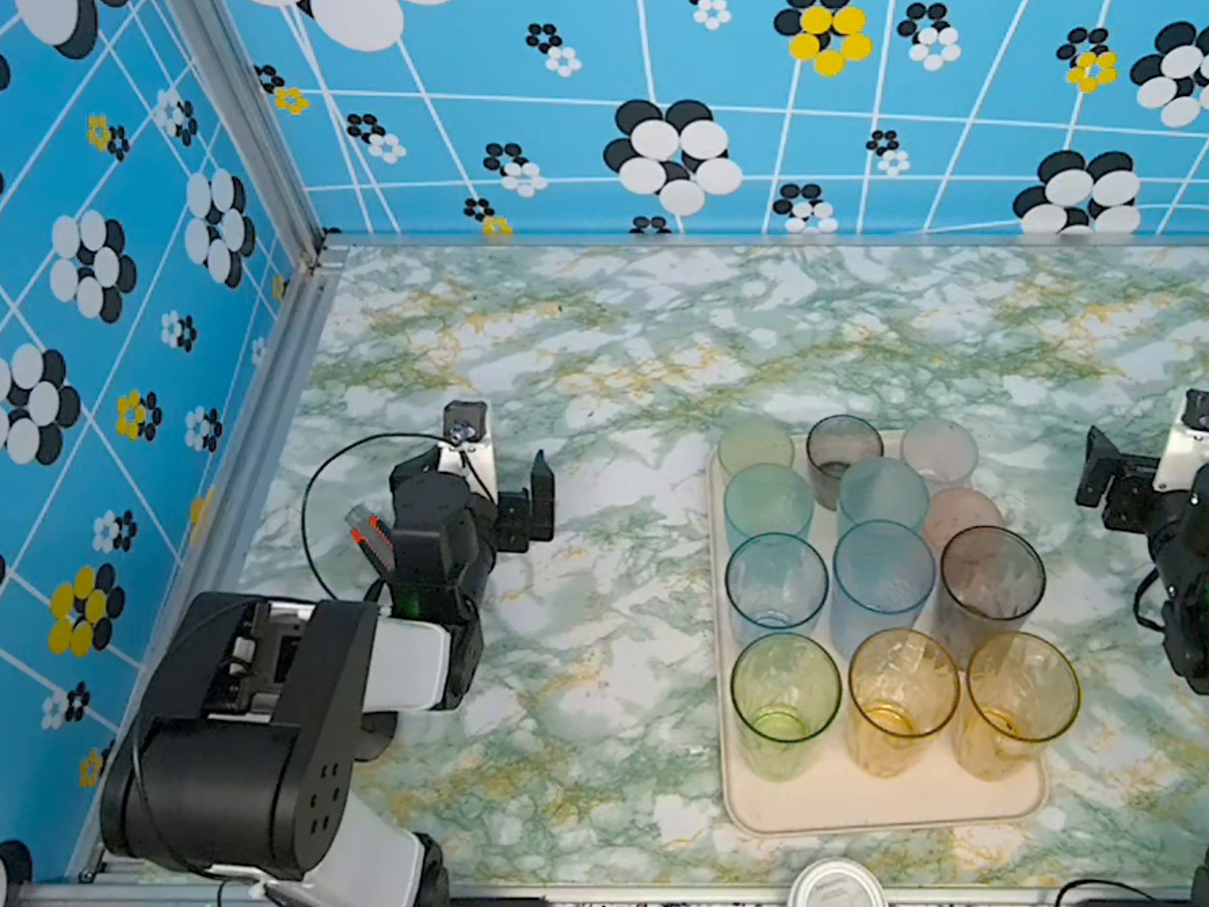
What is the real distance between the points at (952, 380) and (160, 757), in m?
0.83
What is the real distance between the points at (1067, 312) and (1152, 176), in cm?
21.4
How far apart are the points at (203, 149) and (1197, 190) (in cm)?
113.3
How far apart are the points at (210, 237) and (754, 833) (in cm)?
80.4
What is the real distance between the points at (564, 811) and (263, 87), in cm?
81.1
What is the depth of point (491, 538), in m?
0.83
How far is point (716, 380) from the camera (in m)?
1.10
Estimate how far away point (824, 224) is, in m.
1.27
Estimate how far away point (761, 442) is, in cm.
95.9
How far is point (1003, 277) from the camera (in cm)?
119.0
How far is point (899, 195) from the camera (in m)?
1.22
